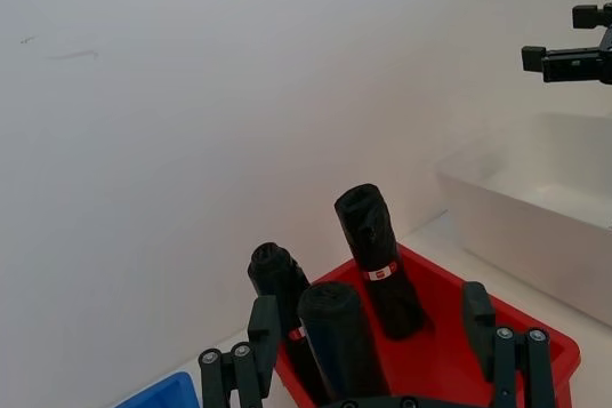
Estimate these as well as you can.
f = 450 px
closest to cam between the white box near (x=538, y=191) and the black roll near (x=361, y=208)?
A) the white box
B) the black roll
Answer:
B
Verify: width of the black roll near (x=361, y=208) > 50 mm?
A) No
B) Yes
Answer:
A
